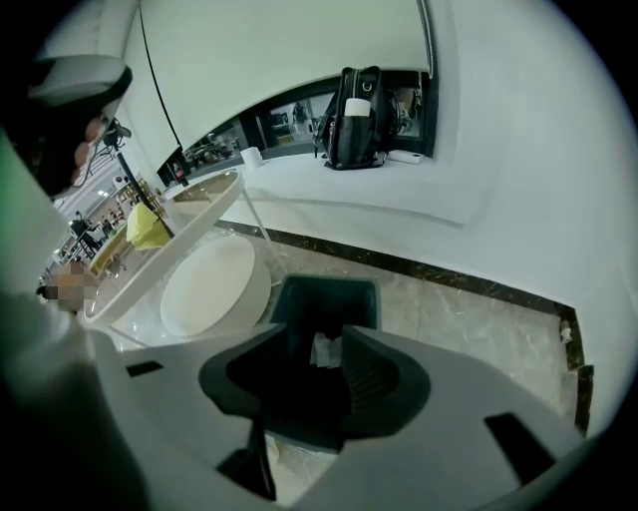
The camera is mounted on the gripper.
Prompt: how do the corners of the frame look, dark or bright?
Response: The corners are dark, like the edge of a fisheye lens view.

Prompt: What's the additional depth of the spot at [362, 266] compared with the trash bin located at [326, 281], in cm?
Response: 34.7

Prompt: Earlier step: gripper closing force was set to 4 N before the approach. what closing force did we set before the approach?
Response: It was set to 4 N.

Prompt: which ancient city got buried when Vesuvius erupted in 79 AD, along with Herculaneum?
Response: Pompeii

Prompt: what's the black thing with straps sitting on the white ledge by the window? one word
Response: Backpack

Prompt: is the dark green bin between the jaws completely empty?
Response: No, there's something white and crumpled inside it.

